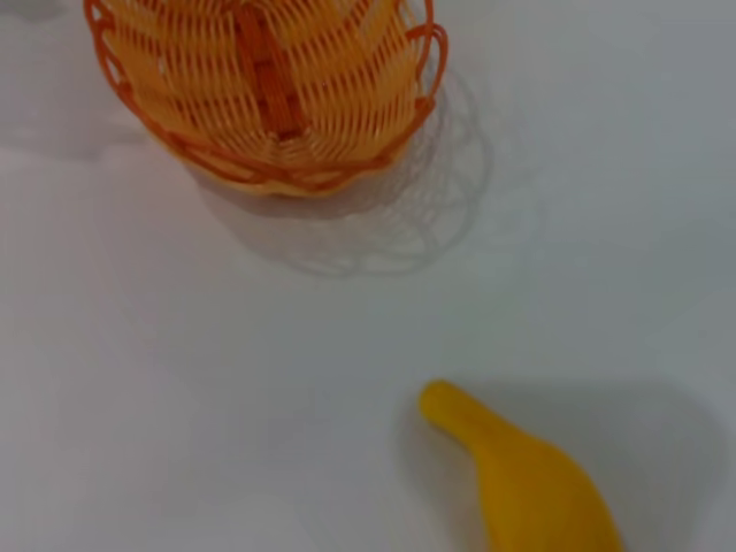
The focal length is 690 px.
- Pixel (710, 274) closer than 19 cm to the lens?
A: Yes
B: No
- B: No
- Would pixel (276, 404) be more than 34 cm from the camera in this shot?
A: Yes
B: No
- B: No
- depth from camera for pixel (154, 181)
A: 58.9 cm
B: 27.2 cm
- B: 27.2 cm
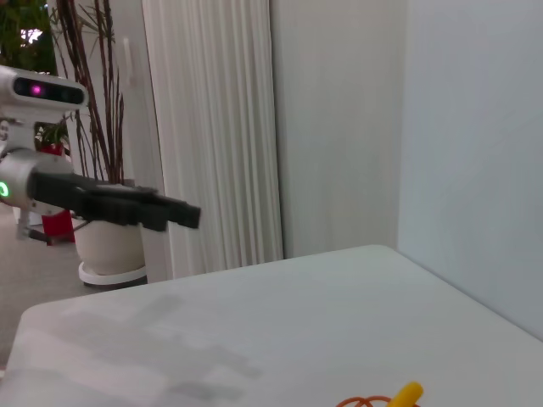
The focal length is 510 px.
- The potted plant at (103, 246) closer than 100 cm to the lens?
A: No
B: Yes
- A: No
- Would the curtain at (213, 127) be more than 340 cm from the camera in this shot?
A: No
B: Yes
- A: No
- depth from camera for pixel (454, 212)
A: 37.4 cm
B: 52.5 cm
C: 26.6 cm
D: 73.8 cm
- D: 73.8 cm
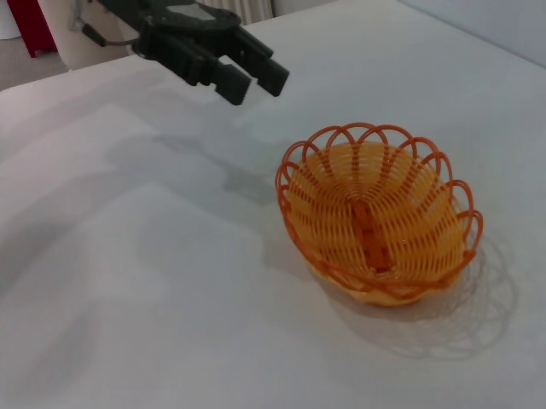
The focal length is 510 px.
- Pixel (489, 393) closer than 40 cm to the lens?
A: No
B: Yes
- B: Yes
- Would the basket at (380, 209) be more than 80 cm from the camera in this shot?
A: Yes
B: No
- B: No
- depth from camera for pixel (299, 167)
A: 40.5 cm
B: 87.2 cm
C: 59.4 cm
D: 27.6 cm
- A: 40.5 cm
